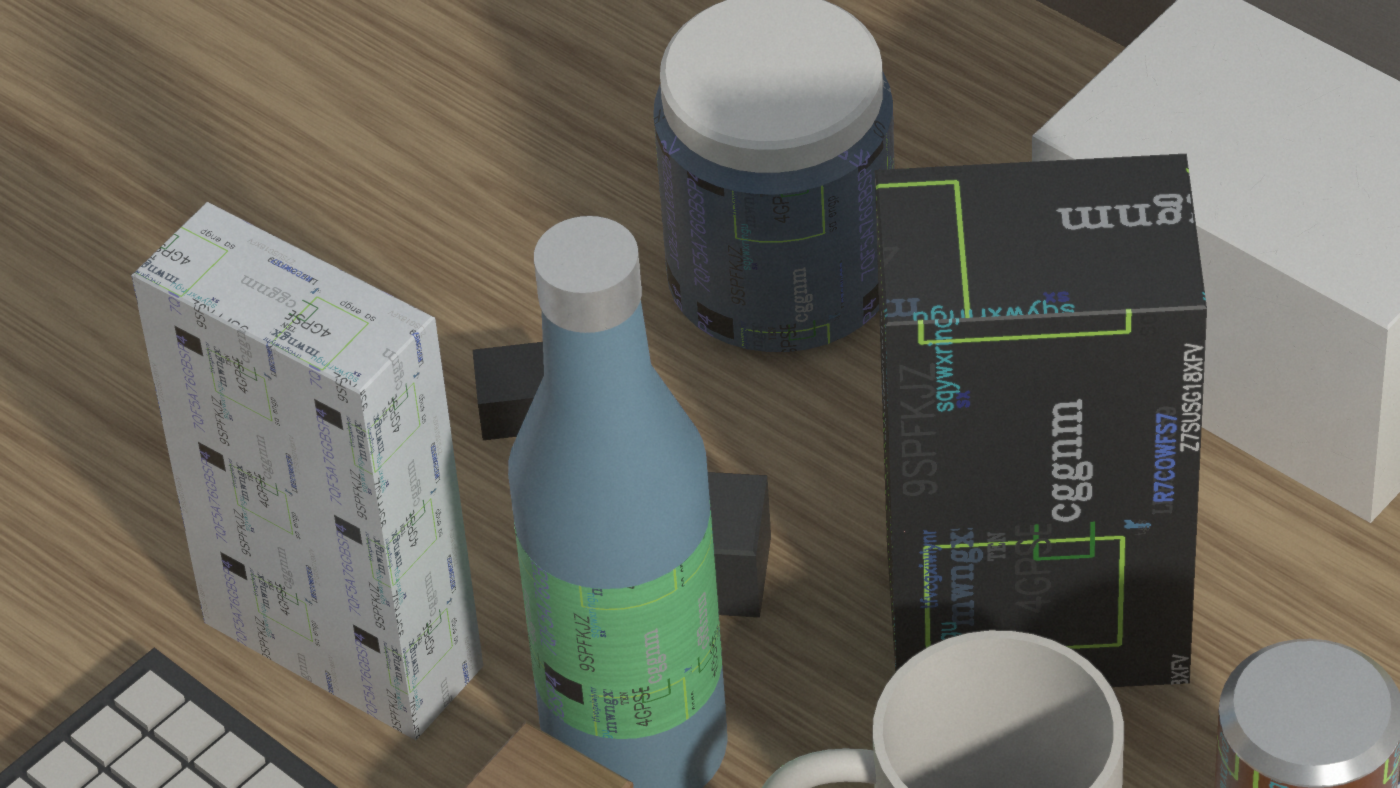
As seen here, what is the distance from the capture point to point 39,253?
1.671 meters

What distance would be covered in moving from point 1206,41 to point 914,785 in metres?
0.282

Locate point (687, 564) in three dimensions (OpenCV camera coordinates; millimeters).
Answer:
(-4, 52, 1417)

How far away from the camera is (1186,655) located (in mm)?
1506

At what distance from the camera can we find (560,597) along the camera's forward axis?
4.655 feet

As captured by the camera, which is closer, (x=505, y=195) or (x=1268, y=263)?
(x=1268, y=263)

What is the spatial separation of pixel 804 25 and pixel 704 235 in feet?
0.257

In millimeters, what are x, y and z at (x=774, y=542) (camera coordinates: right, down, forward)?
(25, 50, 1566)

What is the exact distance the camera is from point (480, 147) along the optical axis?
1.694 m

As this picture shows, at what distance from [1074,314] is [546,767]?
22.4cm

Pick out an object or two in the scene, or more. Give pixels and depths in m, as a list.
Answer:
- bottle (615,528): 1.389 m
- block (506,386): 1.592 m

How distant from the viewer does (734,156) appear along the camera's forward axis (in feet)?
5.080

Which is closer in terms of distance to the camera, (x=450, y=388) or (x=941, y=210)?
(x=941, y=210)

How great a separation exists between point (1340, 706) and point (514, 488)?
10.04 inches

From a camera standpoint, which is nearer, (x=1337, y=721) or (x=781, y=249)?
(x=1337, y=721)

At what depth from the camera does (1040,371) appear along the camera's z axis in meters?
1.400

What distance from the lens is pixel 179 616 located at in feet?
5.111

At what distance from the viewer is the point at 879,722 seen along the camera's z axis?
141.1 centimetres
